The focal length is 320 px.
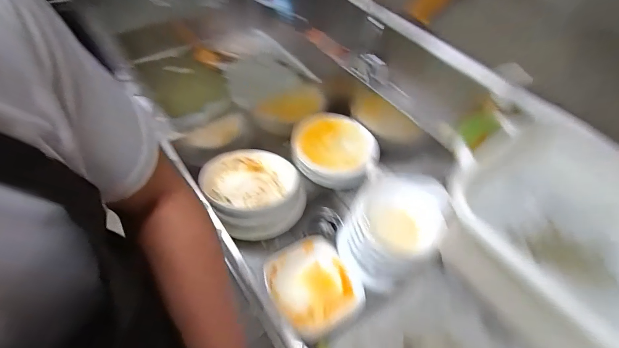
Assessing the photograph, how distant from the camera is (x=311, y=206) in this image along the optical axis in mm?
976

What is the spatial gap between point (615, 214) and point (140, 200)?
771 mm

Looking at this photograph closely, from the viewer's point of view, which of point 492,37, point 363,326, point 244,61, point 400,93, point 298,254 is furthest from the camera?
point 244,61

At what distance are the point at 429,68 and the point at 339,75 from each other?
292mm

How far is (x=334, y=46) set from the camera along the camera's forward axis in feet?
3.266

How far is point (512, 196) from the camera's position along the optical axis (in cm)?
65.6

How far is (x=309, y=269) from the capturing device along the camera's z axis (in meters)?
0.621

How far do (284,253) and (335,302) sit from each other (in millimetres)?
126

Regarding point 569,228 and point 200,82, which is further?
point 200,82

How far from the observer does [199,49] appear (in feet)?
3.789

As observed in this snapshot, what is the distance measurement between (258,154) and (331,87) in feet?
1.132

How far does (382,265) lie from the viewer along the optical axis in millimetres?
648

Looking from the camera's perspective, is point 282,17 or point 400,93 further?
point 282,17

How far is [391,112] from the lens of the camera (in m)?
0.918

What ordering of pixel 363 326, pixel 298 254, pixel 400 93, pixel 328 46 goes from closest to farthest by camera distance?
pixel 363 326 → pixel 298 254 → pixel 400 93 → pixel 328 46

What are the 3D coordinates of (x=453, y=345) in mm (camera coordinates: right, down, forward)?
(234, 280, 530)

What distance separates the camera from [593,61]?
0.637m

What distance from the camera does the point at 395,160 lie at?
3.118 ft

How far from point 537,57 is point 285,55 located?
2.581 feet

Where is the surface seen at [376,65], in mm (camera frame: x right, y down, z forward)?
(187, -302, 907)

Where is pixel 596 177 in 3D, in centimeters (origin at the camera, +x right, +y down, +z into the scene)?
(52.9, 0.6, 59.8)

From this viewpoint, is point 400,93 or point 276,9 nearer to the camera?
point 400,93

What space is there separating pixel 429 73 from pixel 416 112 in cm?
10.7
